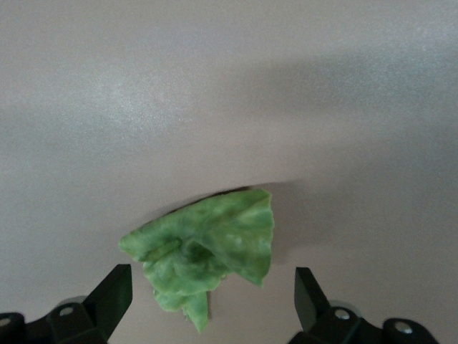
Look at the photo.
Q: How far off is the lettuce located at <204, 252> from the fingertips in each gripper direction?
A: left: 1 centimetre; up: 1 centimetre; forward: 2 centimetres
